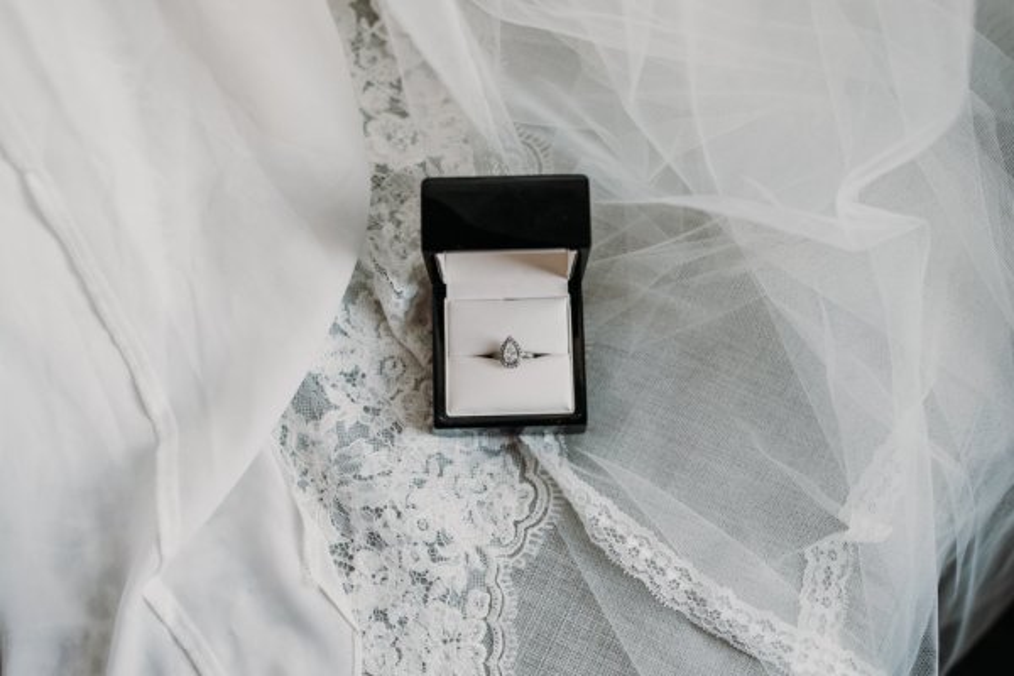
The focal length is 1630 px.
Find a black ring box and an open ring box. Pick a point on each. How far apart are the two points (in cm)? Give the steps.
Black ring box: at (509, 232), depth ~ 54.8 cm
Open ring box: at (504, 298), depth ~ 58.8 cm
Difference across the image ~ 2.1 cm
Depth difference = 58.8 - 54.8 = 4.0 cm
Total distance = sqrt(difference across the image**2 + depth difference**2) = sqrt(2.1**2 + 4.0**2) = 4.5 cm
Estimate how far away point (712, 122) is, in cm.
55.4
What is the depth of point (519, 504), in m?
0.570
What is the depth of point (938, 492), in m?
0.560
